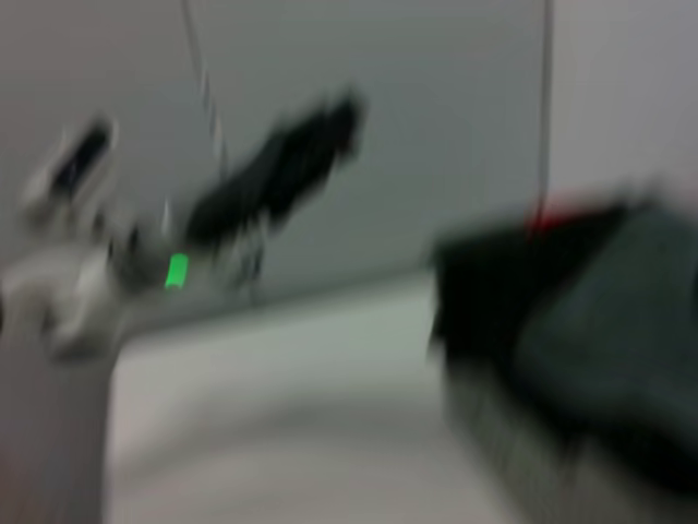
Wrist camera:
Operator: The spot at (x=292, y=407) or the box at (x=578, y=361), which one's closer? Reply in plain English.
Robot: the box at (x=578, y=361)
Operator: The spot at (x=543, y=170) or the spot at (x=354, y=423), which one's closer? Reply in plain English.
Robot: the spot at (x=354, y=423)
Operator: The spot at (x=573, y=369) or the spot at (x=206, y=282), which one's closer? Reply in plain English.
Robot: the spot at (x=573, y=369)
